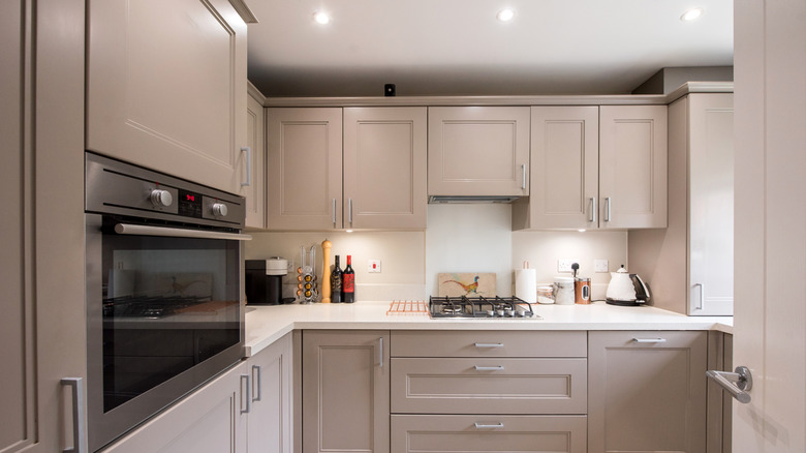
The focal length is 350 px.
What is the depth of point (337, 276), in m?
2.398
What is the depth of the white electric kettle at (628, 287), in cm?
229.7
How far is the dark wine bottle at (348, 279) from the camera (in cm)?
240.0
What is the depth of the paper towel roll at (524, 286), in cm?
236.1
